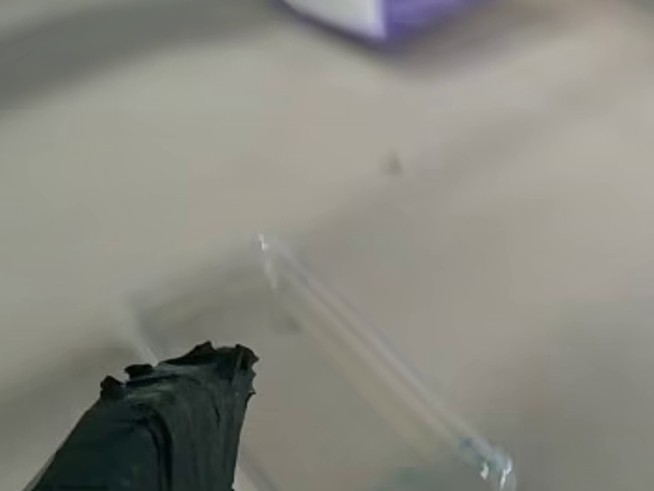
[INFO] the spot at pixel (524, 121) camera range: 33 cm.
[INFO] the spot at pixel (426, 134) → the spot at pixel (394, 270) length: 9 cm.
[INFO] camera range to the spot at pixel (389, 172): 30 cm.
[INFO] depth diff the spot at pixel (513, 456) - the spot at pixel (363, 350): -3 cm.
